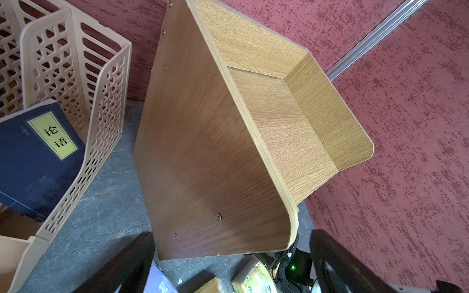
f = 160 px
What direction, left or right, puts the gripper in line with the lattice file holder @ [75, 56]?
left

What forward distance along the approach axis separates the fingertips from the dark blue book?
about 179 millimeters

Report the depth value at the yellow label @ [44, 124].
about 261 millimeters

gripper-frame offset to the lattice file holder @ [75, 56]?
left 272 millimeters; up 88 millimeters; forward 257 millimeters

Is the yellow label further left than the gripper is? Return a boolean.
true

